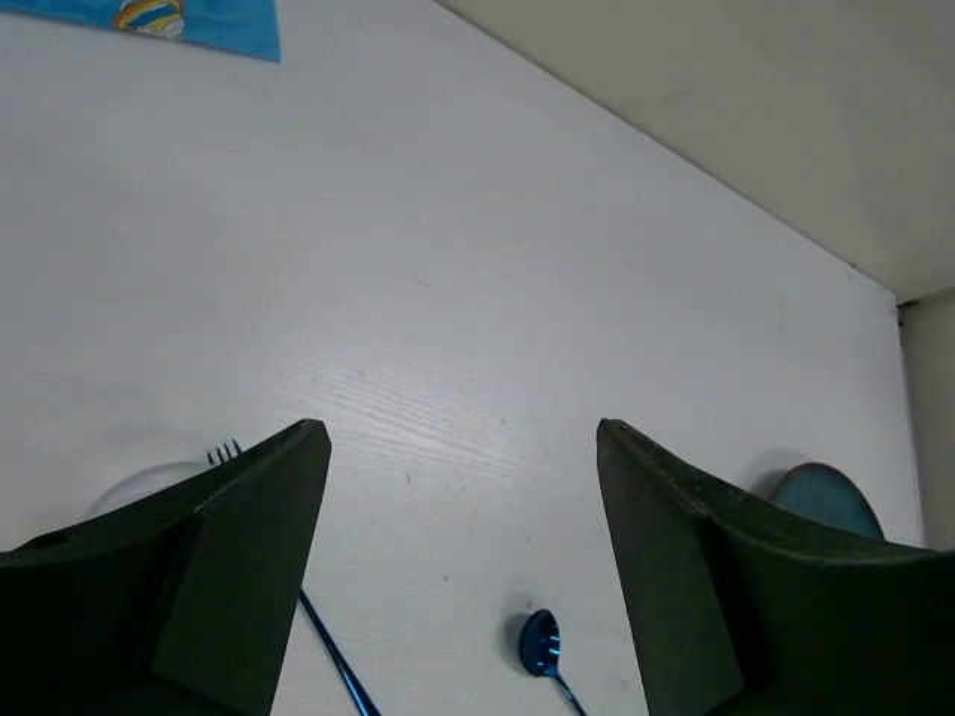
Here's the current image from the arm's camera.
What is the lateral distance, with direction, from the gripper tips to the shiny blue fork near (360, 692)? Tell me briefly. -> Roughly 6.9 cm to the left.
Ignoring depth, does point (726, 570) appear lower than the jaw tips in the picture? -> Yes.
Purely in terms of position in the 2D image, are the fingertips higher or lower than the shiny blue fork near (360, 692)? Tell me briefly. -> The fingertips are higher in the 2D image.
